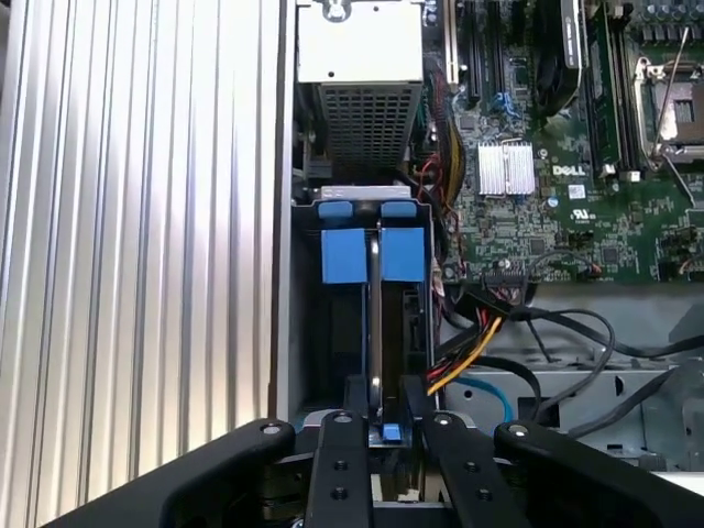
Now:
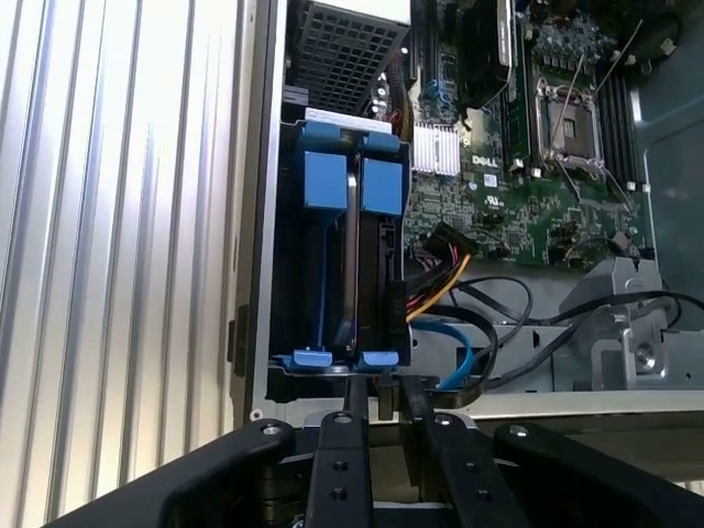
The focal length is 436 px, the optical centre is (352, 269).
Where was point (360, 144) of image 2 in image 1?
[381, 211]
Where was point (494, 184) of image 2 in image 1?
[582, 195]
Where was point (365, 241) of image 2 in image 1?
[389, 310]
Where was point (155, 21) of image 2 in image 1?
[229, 89]
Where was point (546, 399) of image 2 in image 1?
hidden
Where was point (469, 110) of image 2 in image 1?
[546, 116]
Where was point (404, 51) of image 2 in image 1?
[462, 69]
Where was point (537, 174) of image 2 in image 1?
[635, 177]
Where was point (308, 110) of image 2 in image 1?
[324, 188]
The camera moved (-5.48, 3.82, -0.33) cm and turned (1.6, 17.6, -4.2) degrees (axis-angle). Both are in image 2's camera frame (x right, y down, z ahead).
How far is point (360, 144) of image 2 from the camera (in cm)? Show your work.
In image 1: (381, 211)
Lens distortion: small
Without the rotation = (381, 211) rotated by (-1.6, -17.6, 4.2) degrees = (249, 219)
Shift in x = 249 - 360 = -111 px
Pixels from centre = 249 - 352 = -103 px
Depth = (focal length × move right - pixels from centre × move ahead) / shift = (436 × (-5.48) - (-103) × (-0.33)) / (-111) = (-2389.28 - 33.99) / (-111) = -2423.27 / (-111) = 21.8 cm
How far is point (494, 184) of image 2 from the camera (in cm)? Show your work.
In image 1: (582, 195)
Lens distortion: small
Without the rotation = (582, 195) rotated by (-1.6, -17.6, 4.2) degrees = (434, 225)
Shift in x = 434 - 494 = -60 px
Pixels from centre = 434 - 352 = 82 px
Depth = (focal length × move right - pixels from centre × move ahead) / shift = (436 × (-5.48) - 82 × (-0.33)) / (-60) = (-2389.28 - (-27.06)) / (-60) = -2362.22 / (-60) = 39.4 cm
